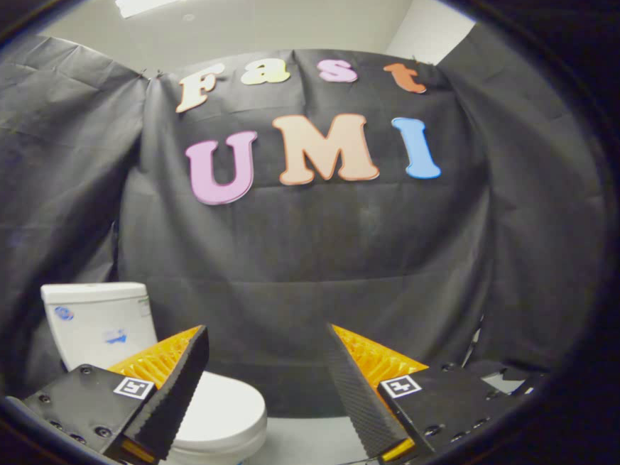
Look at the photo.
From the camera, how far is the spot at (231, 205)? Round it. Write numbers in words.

seventy-five centimetres

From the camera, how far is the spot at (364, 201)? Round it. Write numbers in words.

seventy-five centimetres

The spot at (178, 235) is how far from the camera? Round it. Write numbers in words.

seventy-four centimetres

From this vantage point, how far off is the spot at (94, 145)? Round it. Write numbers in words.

fifty-five centimetres

